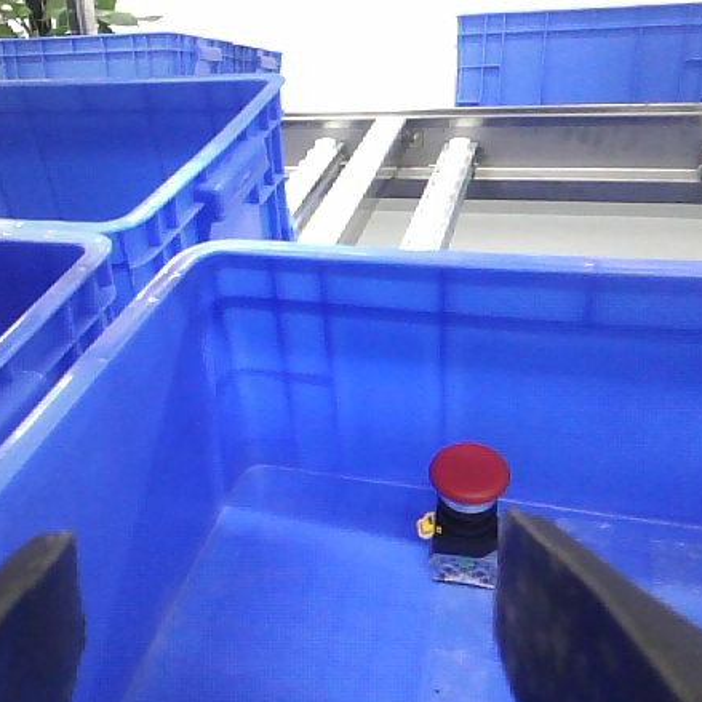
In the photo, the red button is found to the right of the gripper.
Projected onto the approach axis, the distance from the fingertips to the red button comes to 9.2 inches.
